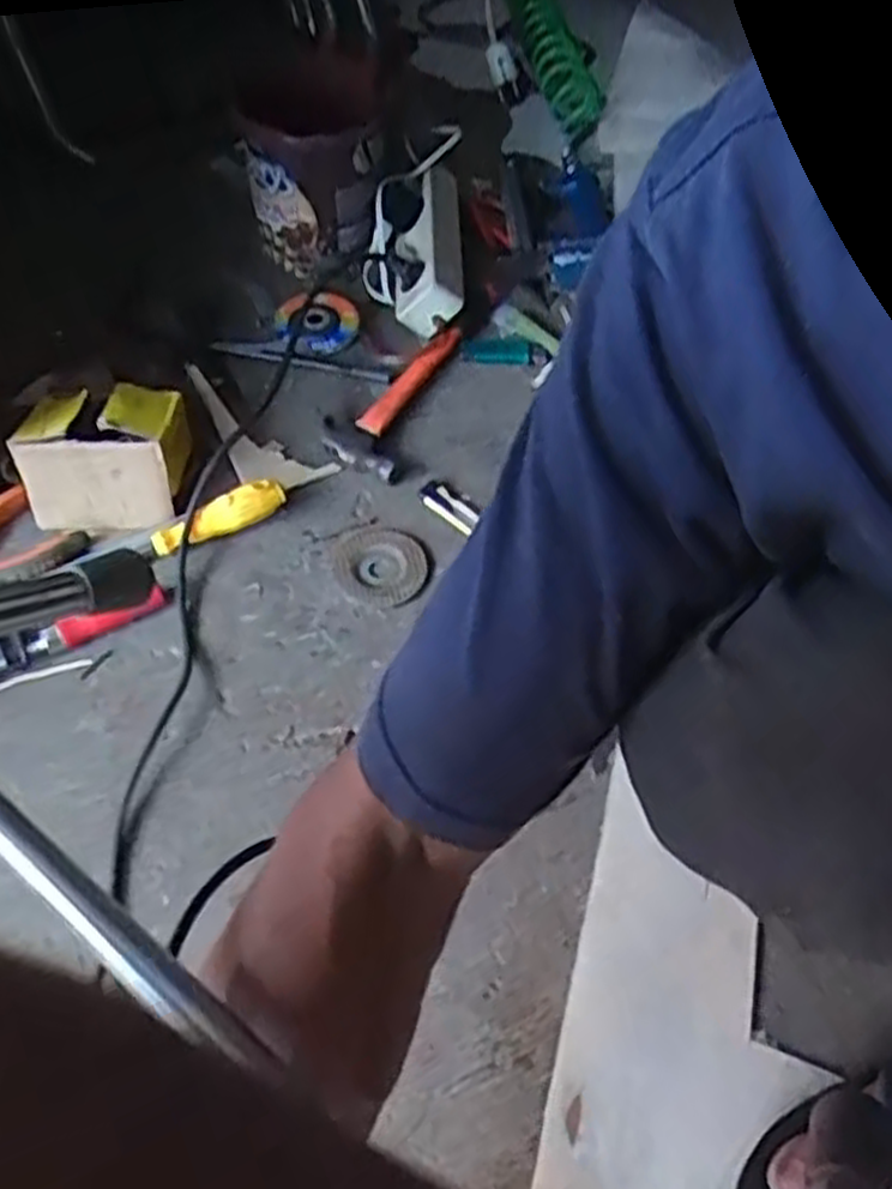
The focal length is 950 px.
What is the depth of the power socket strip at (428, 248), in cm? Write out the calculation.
Opposite edges: (430, 169), (430, 338)
True size ≈ 17.5 cm
Size in the image = 338 - 169 = 169 px
Distance = focal length × true size / size in the image = 950 × 17.5 / 169 = 98.4 cm
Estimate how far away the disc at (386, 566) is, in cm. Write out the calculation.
Opposite edges: (331, 565), (431, 565)
True size ≈ 8.0 cm
Size in the image = 431 - 331 = 100 px
Distance = focal length × true size / size in the image = 950 × 8.0 / 100 = 76.0 cm
